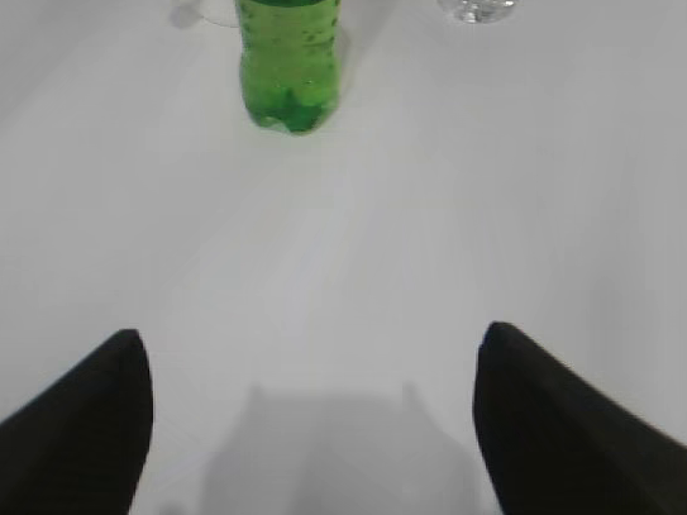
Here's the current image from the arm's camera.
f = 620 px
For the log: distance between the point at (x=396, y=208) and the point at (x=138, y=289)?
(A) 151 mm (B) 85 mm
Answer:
(A)
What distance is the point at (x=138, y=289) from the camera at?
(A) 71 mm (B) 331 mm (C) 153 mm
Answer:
(B)
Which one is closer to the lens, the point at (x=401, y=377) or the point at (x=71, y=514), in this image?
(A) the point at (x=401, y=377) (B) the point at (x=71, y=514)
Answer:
(B)
